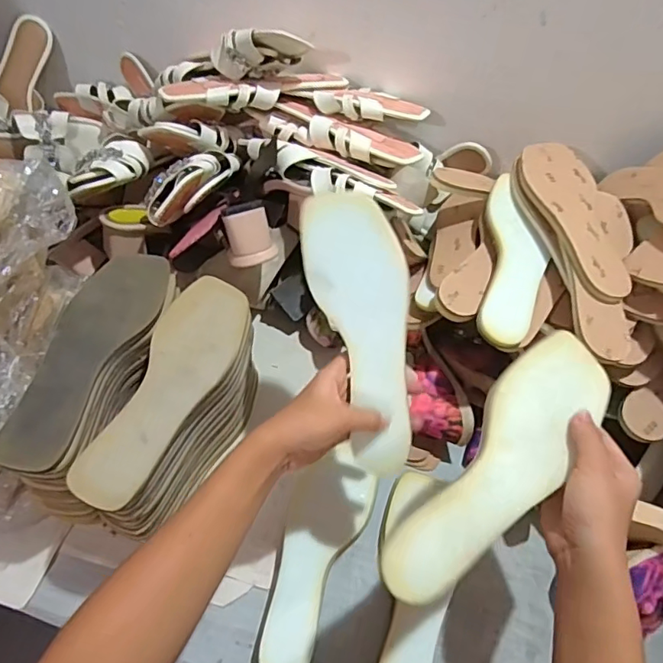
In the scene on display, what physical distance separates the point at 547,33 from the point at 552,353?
423mm

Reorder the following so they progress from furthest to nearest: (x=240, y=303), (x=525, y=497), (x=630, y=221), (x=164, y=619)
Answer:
(x=630, y=221), (x=240, y=303), (x=525, y=497), (x=164, y=619)

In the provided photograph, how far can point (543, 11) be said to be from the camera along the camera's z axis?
0.59 meters

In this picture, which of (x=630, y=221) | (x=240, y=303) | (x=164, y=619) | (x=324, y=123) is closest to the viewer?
(x=164, y=619)

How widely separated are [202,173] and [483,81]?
380 mm

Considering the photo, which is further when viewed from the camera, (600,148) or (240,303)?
(600,148)

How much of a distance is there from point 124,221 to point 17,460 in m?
0.35

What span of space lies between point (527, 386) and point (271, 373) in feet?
1.21

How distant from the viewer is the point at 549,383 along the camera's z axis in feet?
1.35

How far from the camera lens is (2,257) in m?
0.47

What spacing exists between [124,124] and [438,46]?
458 millimetres

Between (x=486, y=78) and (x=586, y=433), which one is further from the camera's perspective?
(x=486, y=78)

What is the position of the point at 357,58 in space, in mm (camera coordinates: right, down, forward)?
(35, -375, 710)

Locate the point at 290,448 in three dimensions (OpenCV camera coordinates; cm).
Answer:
(-3.2, 9.1, 40.0)

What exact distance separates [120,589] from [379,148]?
54.5cm

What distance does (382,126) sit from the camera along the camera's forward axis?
0.70m

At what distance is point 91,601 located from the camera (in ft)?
1.11

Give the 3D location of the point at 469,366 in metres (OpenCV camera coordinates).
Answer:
(0.167, 0.042, 0.628)

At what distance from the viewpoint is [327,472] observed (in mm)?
587

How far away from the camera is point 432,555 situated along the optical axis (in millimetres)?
365

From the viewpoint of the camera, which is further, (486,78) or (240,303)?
(486,78)

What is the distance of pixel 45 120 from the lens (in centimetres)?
78.6

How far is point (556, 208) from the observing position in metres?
0.56
